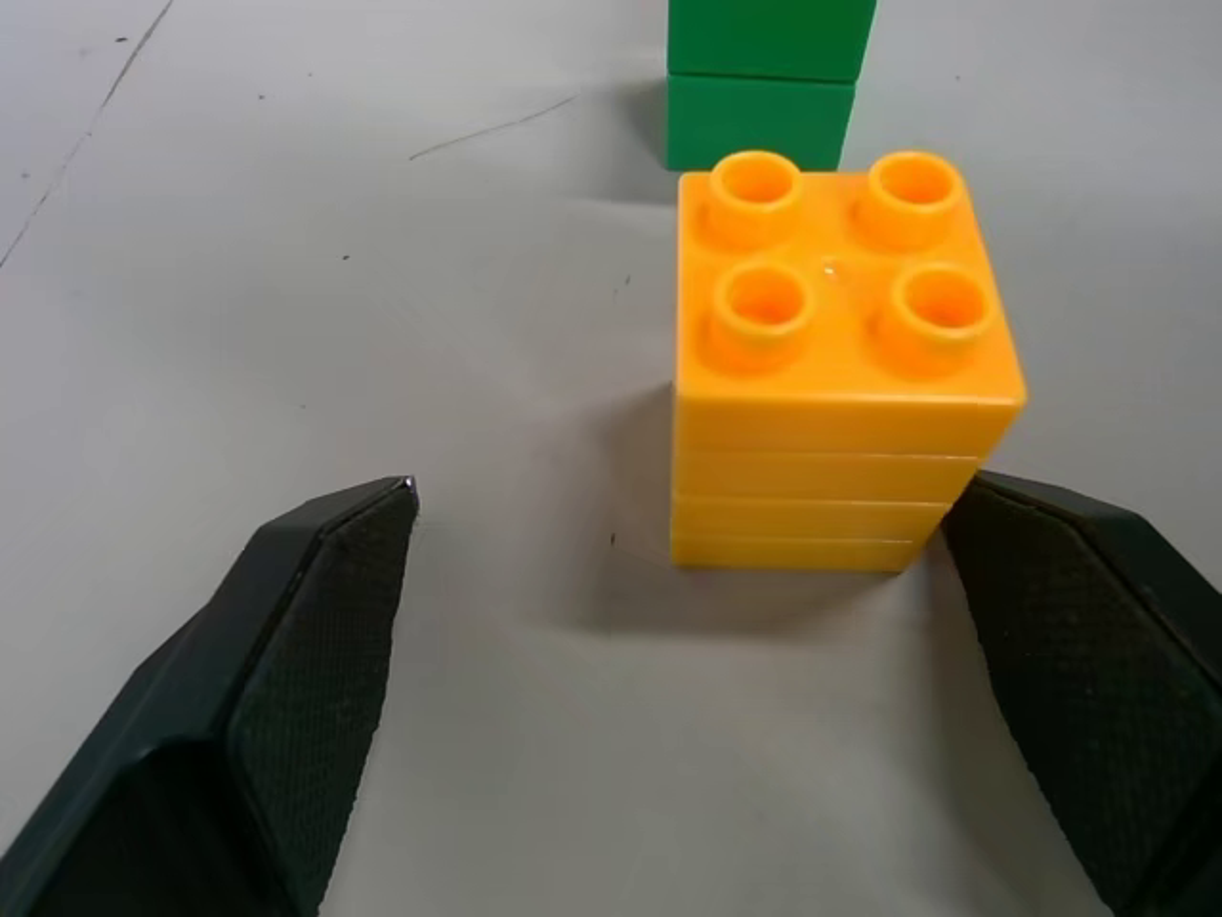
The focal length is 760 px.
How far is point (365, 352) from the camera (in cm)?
11.5
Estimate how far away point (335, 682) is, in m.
0.072
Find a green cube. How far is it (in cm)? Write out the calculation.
Position in the image: (718, 115)
Edge pixels: (667, 121), (844, 131)
Size in pixels = sqrt((844 - 667)^2 + (131 - 121)^2) = 177 px
Actual size: about 2.9 cm
Distance = focal length * actual size / size in pixels = 760 * 2.9 / 177 = 12.5 cm
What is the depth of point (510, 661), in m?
0.090
